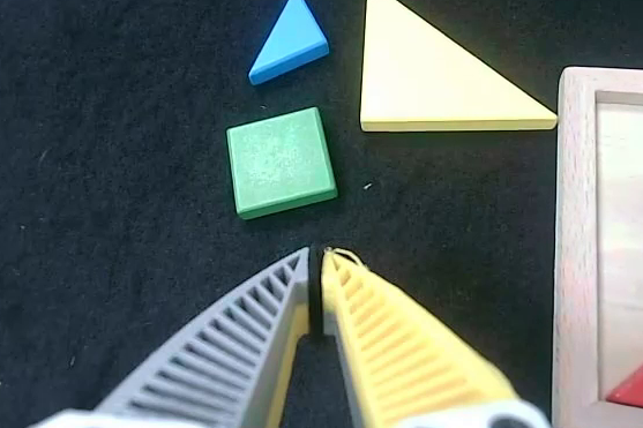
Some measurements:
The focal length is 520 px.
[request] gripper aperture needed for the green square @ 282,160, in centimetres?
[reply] I'd put it at 4 cm.
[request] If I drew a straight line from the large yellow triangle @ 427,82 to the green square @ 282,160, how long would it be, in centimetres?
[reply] Estimated: 6 cm.
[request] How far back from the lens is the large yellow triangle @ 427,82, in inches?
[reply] The large yellow triangle @ 427,82 sits about 8 in away.
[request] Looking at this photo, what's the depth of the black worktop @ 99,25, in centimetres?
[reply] The black worktop @ 99,25 sits about 23 cm away.
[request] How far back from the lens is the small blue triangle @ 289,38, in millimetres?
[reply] Around 209 mm.
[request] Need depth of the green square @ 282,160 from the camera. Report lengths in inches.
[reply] 7 in from the camera.
